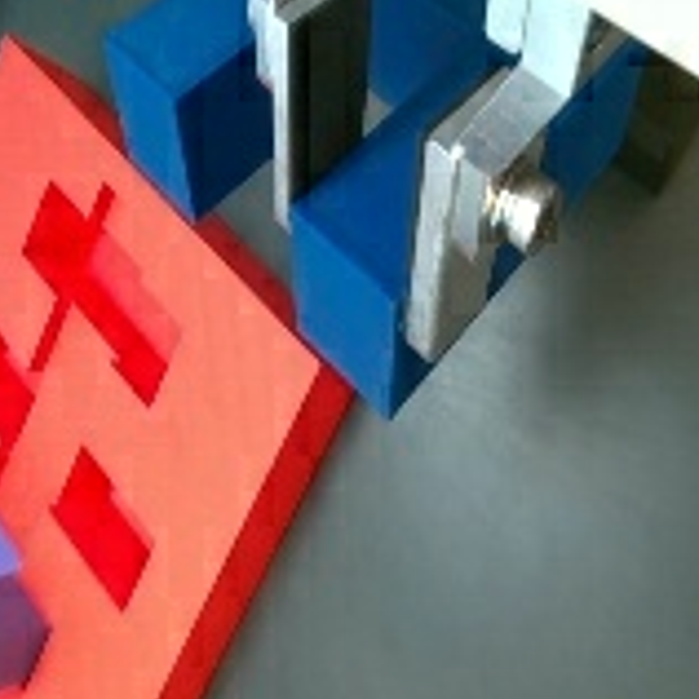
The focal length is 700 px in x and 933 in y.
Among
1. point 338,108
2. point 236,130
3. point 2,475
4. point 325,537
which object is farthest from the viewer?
point 2,475

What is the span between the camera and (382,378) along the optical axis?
162 millimetres

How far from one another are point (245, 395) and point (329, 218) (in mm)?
151

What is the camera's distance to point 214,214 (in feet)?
1.220

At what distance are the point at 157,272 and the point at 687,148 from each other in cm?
23.2

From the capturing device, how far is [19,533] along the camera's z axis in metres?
0.362

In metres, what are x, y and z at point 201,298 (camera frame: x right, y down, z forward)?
(-0.067, -0.017, 0.311)

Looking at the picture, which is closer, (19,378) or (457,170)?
(457,170)

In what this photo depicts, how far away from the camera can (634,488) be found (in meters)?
0.287

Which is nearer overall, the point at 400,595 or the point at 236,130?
the point at 236,130

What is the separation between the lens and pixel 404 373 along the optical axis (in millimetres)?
164

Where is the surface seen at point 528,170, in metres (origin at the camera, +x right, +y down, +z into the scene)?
(0.031, -0.023, 0.120)

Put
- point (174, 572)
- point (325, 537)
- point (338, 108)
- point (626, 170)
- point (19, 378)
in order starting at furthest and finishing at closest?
point (19, 378)
point (325, 537)
point (174, 572)
point (626, 170)
point (338, 108)

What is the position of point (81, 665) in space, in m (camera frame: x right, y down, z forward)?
(-0.131, 0.116, 0.329)

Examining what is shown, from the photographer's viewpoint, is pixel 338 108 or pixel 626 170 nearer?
pixel 338 108

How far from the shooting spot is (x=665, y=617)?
280 mm

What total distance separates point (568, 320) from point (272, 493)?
142mm

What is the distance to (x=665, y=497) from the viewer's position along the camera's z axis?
28.2cm

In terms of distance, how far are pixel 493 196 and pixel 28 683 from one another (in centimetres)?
32.8

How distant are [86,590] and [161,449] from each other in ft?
0.228

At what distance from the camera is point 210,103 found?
7.52 inches

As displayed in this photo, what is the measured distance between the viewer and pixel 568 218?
303 millimetres

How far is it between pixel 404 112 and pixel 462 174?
0.209 feet
